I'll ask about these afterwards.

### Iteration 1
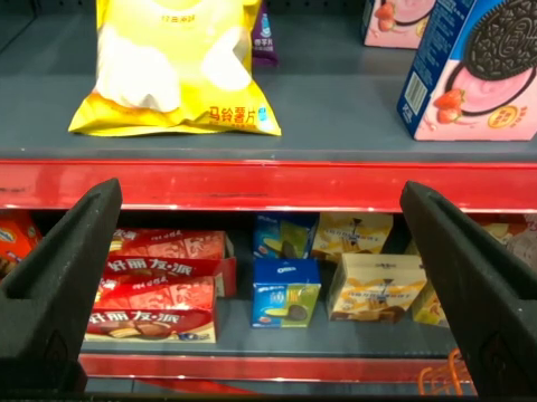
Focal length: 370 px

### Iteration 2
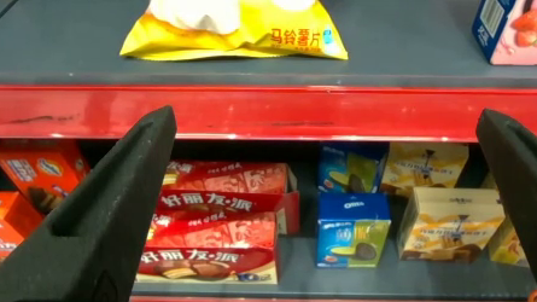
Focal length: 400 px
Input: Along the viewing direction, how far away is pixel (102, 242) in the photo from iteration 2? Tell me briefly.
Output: 7.7 centimetres.
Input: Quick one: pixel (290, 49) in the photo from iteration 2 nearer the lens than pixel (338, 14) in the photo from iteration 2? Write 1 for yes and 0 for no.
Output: 1
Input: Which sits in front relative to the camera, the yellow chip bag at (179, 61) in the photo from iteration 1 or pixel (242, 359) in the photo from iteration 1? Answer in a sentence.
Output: That's the yellow chip bag at (179, 61) in the photo from iteration 1.
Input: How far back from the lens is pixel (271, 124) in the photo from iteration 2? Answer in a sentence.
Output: It's 29.4 centimetres away.
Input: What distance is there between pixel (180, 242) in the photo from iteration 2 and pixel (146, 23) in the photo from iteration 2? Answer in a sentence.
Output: The distance is about 36.2 centimetres.
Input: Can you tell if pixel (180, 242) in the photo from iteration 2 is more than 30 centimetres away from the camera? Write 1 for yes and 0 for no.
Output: 1
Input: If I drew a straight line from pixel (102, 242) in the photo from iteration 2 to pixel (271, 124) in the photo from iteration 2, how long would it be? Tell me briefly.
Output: approx 22.2 centimetres
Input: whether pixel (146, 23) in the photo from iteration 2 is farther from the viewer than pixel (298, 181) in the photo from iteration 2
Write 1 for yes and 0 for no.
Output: 0
